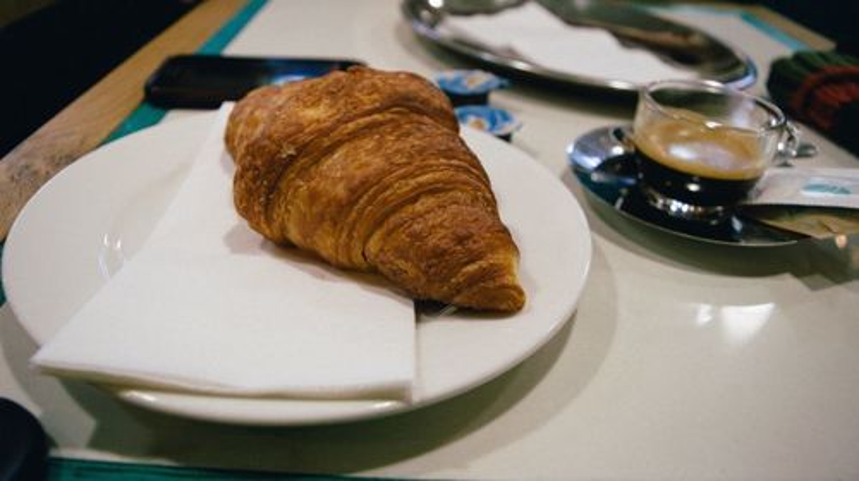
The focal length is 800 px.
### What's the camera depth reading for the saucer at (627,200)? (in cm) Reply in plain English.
The range from the camera to the saucer at (627,200) is 37.8 cm.

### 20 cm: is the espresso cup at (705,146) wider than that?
no

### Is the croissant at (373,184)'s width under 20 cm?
yes

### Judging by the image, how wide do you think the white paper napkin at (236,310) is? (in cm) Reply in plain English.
The white paper napkin at (236,310) measures 10.8 cm across.

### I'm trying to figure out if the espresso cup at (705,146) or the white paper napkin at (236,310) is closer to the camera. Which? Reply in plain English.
Looking at the espresso cup at (705,146) and the white paper napkin at (236,310), what sits nearer the lens is the white paper napkin.

